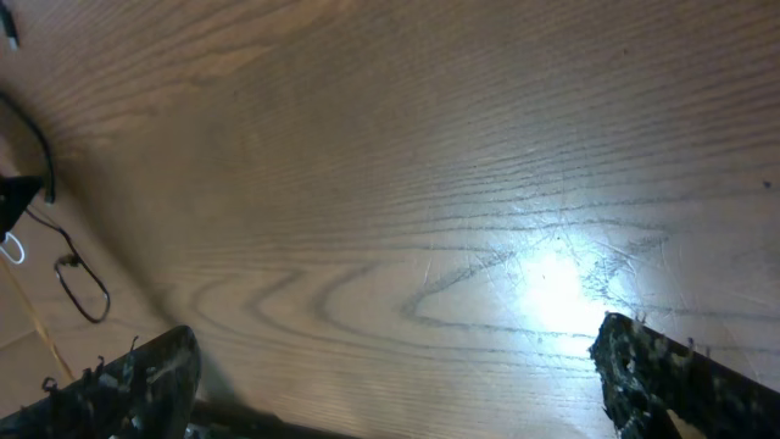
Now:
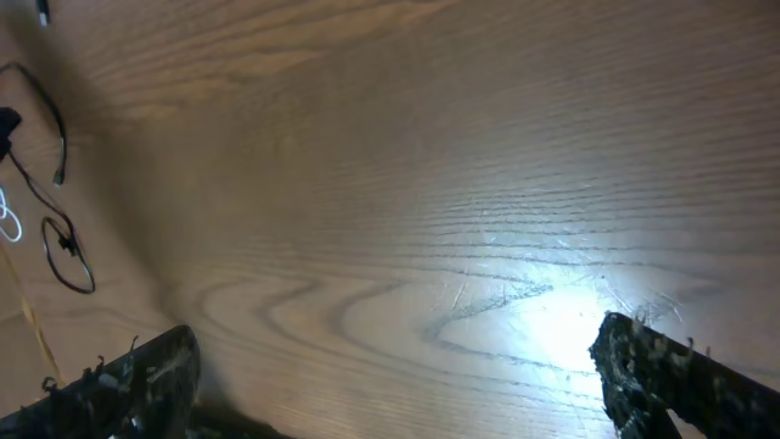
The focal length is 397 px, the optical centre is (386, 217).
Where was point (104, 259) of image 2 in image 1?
[102, 271]
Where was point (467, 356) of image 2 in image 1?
[444, 329]
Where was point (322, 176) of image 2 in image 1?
[288, 167]
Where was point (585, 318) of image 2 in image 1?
[548, 280]
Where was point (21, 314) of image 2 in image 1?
[34, 332]
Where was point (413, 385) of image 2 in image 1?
[399, 363]
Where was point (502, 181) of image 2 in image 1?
[454, 154]
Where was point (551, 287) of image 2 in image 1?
[512, 253]
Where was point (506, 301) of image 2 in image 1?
[472, 272]
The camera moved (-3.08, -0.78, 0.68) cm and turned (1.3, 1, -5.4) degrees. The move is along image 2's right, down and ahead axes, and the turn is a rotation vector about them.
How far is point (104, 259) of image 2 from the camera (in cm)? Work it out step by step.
In image 1: (102, 271)
Lens distortion: small
Without the rotation = (102, 271) rotated by (-1.3, -1, 5.4) degrees = (86, 253)
Disparity in x = 86 - 104 = -18 px
Pixels from centre = 86 - 386 = -300 px
Depth = (focal length * move right - pixels from centre * move ahead) / disparity = (397 * (-3.08) - (-300) * 0.68) / (-18) = (-1222.76 - (-204)) / (-18) = -1018.76 / (-18) = 56.6 cm
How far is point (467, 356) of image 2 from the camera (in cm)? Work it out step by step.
In image 1: (444, 329)
Lens distortion: small
Without the rotation = (444, 329) rotated by (-1.3, -1, 5.4) degrees = (426, 343)
Disparity in x = 426 - 467 = -41 px
Pixels from centre = 426 - 386 = 40 px
Depth = (focal length * move right - pixels from centre * move ahead) / disparity = (397 * (-3.08) - 40 * 0.68) / (-41) = (-1222.76 - 27.2) / (-41) = -1249.96 / (-41) = 30.5 cm
